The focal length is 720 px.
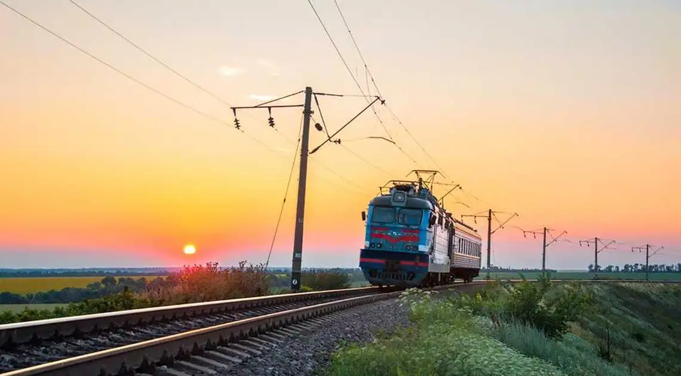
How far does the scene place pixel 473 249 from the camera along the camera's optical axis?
156 ft

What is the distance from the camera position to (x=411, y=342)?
1099 centimetres

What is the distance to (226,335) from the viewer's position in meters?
10.5

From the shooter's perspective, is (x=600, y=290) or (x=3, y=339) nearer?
(x=3, y=339)

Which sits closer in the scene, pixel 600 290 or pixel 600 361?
pixel 600 361

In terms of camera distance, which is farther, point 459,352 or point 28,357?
point 459,352

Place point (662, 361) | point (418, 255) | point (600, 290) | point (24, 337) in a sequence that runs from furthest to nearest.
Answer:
point (600, 290)
point (662, 361)
point (418, 255)
point (24, 337)

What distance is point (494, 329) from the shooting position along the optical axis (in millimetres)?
14914

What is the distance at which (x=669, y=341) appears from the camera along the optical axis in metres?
47.4

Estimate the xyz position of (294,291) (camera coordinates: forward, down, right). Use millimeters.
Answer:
(25531, 3658, -1613)

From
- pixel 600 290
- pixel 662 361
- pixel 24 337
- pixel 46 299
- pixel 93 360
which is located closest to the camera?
pixel 93 360

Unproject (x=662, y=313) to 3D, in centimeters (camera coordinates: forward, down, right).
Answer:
(6372, 1108, 2834)

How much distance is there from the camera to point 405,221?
29156mm

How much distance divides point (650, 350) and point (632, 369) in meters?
12.9

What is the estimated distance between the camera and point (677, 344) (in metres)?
48.2

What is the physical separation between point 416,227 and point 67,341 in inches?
823

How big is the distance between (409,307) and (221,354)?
9254 mm

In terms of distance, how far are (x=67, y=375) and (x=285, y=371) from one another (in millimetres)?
2967

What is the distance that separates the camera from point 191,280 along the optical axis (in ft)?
68.0

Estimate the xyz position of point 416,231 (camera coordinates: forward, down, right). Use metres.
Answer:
(28.67, 1.74, 3.02)

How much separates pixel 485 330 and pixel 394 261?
1458 cm

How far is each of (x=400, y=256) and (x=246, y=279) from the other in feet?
25.4

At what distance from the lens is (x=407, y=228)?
28.9 metres
